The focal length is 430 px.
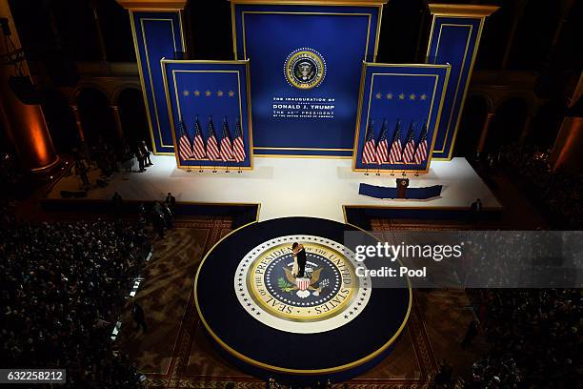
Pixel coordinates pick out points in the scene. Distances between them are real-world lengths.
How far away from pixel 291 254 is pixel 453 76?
9410 millimetres

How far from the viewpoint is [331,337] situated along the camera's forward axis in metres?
9.71

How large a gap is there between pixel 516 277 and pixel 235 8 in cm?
1217

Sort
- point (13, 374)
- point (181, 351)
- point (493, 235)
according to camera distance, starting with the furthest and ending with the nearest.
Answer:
point (493, 235)
point (181, 351)
point (13, 374)

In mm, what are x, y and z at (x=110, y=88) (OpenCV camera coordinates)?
(-7231, -4254, 17375)

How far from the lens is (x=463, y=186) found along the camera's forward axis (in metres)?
16.1

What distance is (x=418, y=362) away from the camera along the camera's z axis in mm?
10078

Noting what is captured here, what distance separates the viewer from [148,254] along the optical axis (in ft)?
43.0

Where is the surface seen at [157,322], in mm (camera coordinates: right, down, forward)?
(-3404, 3258, 11031)

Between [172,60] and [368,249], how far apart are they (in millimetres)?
9339

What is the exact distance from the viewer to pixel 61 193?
1510cm

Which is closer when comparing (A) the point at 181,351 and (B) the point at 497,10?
(A) the point at 181,351

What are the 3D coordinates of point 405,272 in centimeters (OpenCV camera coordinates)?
(301, 205, 1147)

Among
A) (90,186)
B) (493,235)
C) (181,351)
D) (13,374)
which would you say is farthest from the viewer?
(90,186)

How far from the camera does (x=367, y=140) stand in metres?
16.5

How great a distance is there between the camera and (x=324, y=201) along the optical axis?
15.2m

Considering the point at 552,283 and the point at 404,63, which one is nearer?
the point at 552,283

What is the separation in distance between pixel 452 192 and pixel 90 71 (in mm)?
14684

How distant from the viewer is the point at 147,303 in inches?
456

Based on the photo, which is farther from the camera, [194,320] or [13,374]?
[194,320]

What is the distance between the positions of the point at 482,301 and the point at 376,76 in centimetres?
844

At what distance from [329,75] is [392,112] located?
270 centimetres

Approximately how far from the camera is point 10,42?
14805 mm
